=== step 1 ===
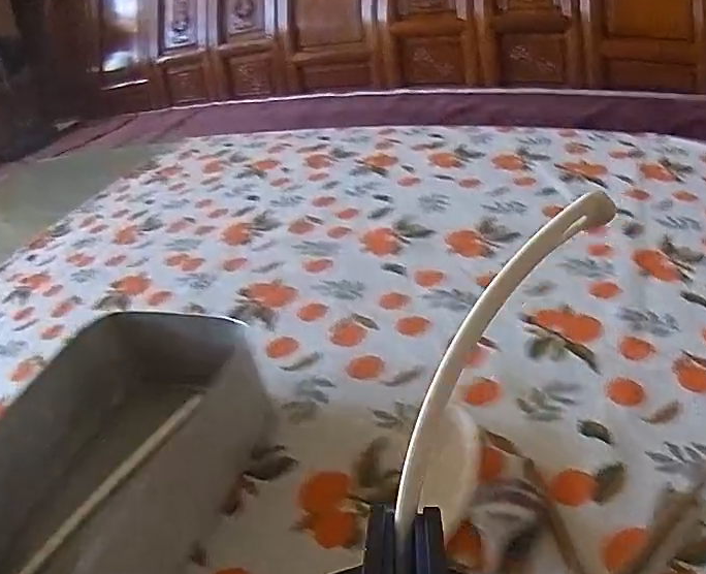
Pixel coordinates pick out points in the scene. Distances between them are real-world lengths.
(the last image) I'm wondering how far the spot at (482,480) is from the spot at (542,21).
Approx. 116.1 centimeters
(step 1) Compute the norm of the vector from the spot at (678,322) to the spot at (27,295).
Approx. 54.5 centimeters
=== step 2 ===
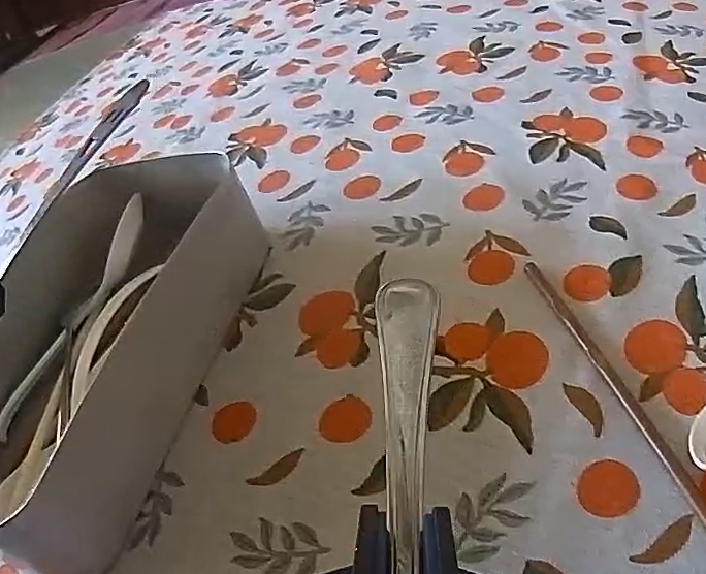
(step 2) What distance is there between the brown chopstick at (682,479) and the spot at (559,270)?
Approx. 10.9 centimeters
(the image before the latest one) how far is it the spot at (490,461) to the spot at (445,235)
Approx. 23.1 centimeters
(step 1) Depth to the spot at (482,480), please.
Approx. 27.4 centimeters
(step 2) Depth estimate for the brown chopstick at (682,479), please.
Approx. 18.0 centimeters
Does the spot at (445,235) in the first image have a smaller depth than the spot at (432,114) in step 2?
No
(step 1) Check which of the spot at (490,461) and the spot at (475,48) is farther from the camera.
The spot at (475,48)
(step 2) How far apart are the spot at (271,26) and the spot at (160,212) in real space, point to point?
Approx. 33.7 centimeters
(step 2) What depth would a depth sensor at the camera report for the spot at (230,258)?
Approx. 29.3 centimeters
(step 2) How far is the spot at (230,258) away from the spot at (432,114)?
Approx. 16.7 centimeters
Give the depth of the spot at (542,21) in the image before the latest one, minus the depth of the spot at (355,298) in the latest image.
90.2 centimeters
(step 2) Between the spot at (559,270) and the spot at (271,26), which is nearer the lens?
The spot at (559,270)
